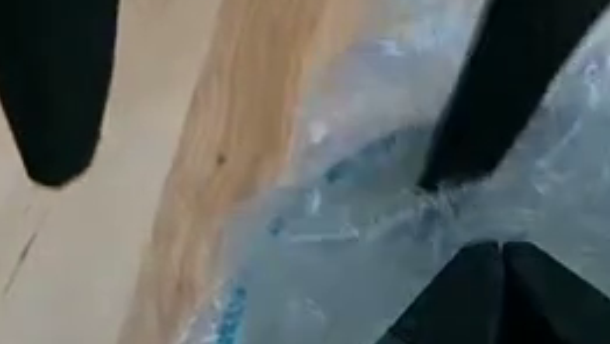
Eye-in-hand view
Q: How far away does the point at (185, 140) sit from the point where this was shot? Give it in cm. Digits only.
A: 27.2
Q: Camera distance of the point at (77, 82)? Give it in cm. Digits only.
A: 13.3
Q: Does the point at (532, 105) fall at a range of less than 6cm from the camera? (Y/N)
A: N.
